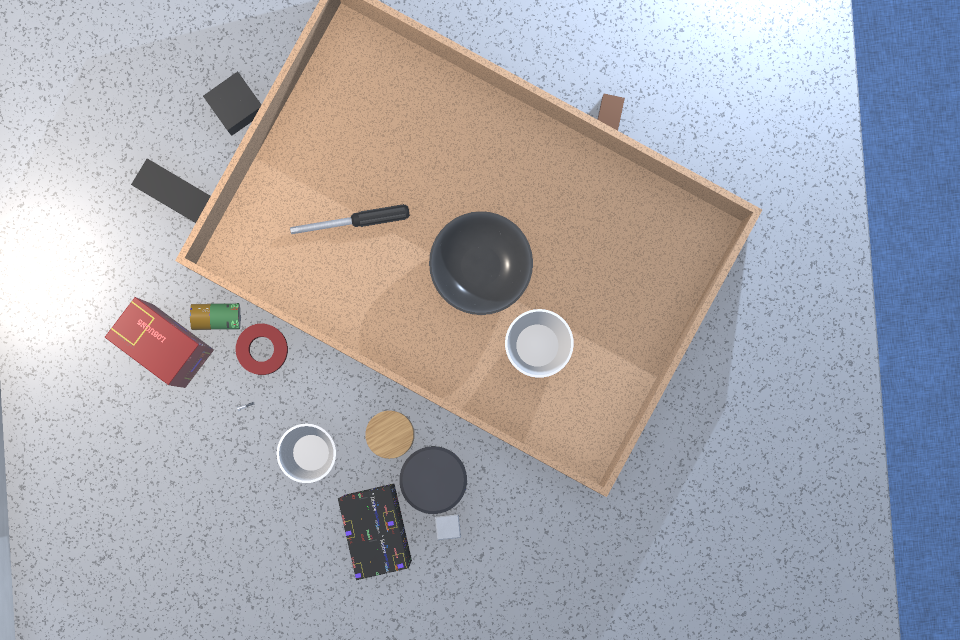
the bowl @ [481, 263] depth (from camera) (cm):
293
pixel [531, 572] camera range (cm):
291
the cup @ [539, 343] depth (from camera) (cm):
292
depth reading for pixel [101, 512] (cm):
291
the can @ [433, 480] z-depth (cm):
288
